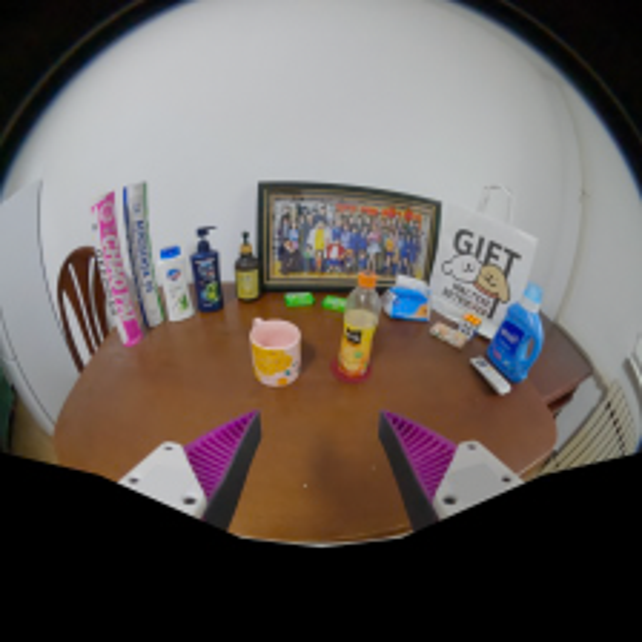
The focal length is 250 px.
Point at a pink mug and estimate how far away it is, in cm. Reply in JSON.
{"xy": [276, 351], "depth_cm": 41.9}
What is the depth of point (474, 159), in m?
0.72
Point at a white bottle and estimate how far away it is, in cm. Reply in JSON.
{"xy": [173, 285], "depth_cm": 57.2}
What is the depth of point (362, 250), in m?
0.79
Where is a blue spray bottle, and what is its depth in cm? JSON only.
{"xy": [517, 339], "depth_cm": 47.9}
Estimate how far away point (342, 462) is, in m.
0.34
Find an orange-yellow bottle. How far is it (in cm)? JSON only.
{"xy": [359, 336], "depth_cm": 44.4}
